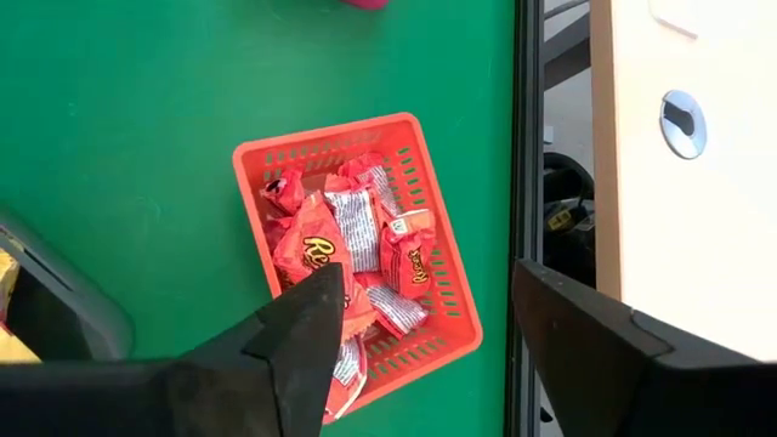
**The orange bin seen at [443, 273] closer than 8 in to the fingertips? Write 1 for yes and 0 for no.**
1

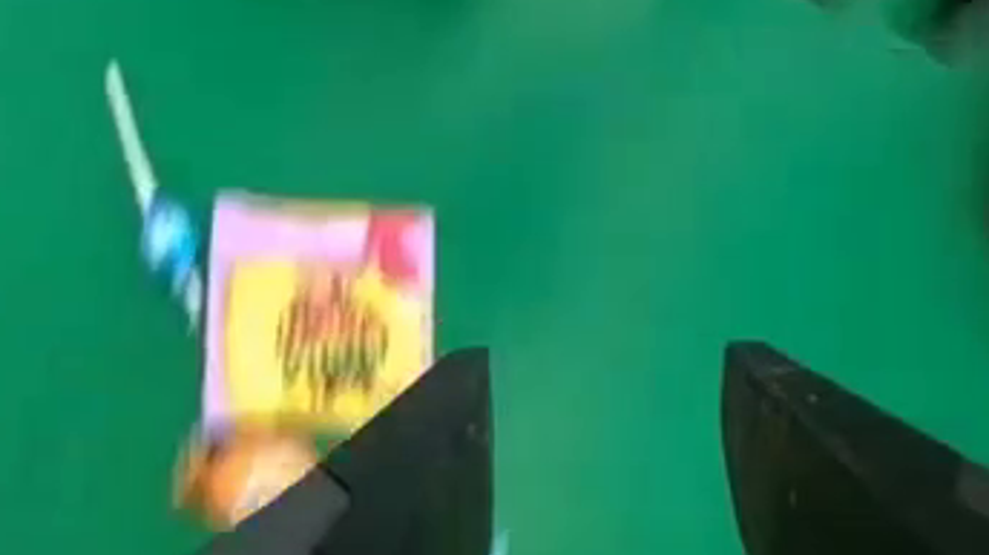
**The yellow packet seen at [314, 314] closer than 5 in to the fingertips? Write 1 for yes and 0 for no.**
0

